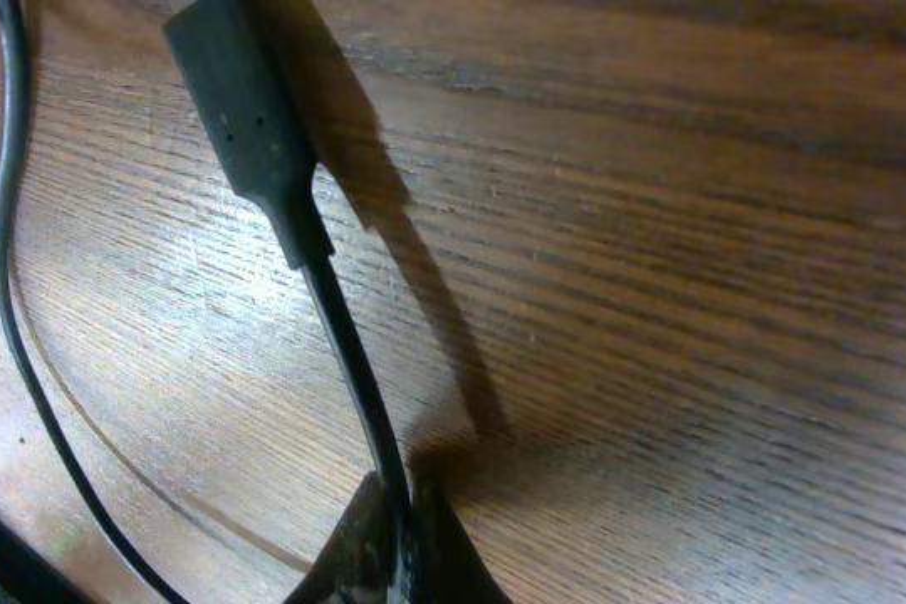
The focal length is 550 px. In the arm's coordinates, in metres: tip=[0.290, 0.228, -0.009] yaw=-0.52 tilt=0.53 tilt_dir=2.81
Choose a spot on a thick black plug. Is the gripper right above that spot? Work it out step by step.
Thick black plug: pixel (232, 76)
Spot straight below the gripper: (417, 485)
Gap right in the picture ≈ -0.021 m
Gap up in the picture ≈ 0.067 m
Picture right, in the arm's axes = (cos(yaw), sin(yaw)) = (cos(-0.52), sin(-0.52)) = (0.868, -0.497)
Picture up, in the arm's axes = (-sin(yaw), cos(yaw)) = (0.497, 0.868)
Move = gap right * picture right + gap up * picture up = -0.021 * (0.868, -0.497) + 0.067 * (0.497, 0.868) = (0.015, 0.069) m
Target = tip + move = (0.290, 0.228) + (0.015, 0.069) = (0.305, 0.297) m
Distance to move = sqrt(0.015^2 + 0.069^2) = 0.071 m
Lined up (within 0.02 m)? 0.071 >= 0.02, so no
